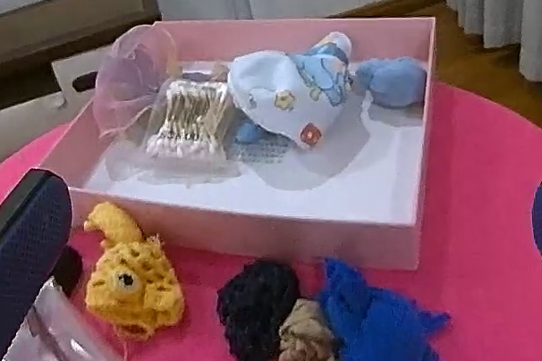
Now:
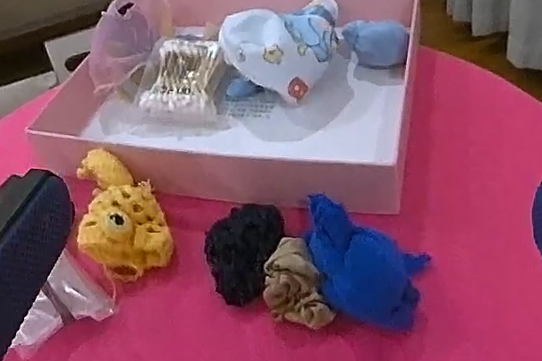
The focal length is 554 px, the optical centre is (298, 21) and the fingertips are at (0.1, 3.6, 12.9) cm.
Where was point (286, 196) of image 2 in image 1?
[300, 250]
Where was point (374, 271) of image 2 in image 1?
[393, 337]
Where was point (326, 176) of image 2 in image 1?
[341, 233]
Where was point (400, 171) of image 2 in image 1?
[418, 224]
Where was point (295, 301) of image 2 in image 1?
out of view
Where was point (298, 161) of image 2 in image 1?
[312, 218]
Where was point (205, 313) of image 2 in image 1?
out of view
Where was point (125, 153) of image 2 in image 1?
[133, 207]
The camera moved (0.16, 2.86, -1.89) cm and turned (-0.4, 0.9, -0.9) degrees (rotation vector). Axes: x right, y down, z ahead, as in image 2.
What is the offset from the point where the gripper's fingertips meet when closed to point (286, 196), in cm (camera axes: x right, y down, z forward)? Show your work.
Same point in image 1: (300, 250)
Lens distortion: too large to triangulate
Depth by eye: about 34.4 cm
Right of the camera: about -0.8 cm
Down from the camera: about 11.3 cm
From the fingertips = (right, down, depth) - fingertips = (-0.8, 11.3, 34.4) - (0.1, 3.6, 12.9) = (-0.9, 7.7, 21.5) cm
Is that point where the fingertips would close? no
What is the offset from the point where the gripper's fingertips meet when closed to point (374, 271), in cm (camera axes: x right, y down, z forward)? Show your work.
Same point in image 1: (393, 337)
Lens distortion: too large to triangulate
Depth by eye: about 25.8 cm
Right of the camera: about 3.9 cm
Down from the camera: about 12.7 cm
From the fingertips = (right, down, depth) - fingertips = (3.9, 12.7, 25.8) - (0.1, 3.6, 12.9) = (3.8, 9.1, 12.9) cm
Is that point where the fingertips would close? no
